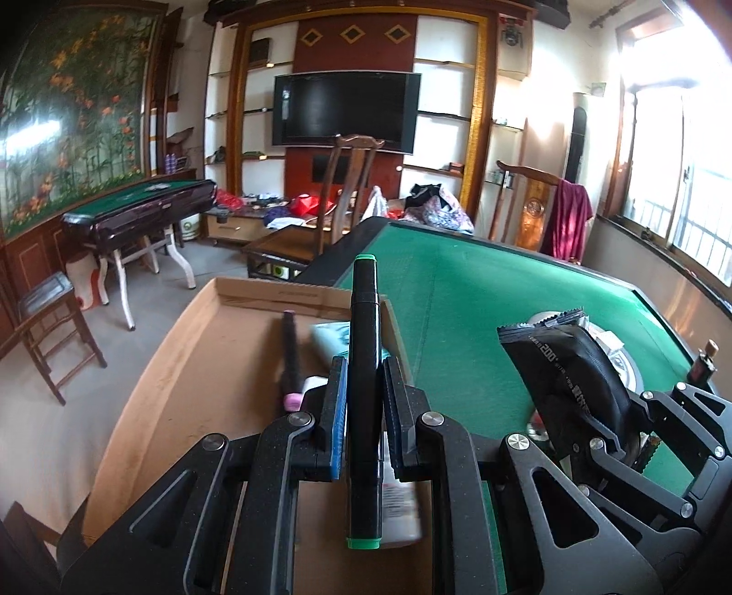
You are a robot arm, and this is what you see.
Is the distance from the camera to point column 314, row 432 greater than the distance to the open cardboard box near column 192, row 366?
(1) Yes
(2) No
Answer: (2)
Is the distance from the camera to point column 236, row 265 greater than the distance to point column 367, row 372?
(1) No
(2) Yes
Answer: (2)
Is the distance from the camera to the pink-tipped black pen near column 291, row 357 greater than the distance to point column 343, row 102?
(1) No
(2) Yes
Answer: (1)
Is the distance from the camera to point column 506, row 154 greater than the distance to point column 171, row 130?
(1) No
(2) Yes
Answer: (1)
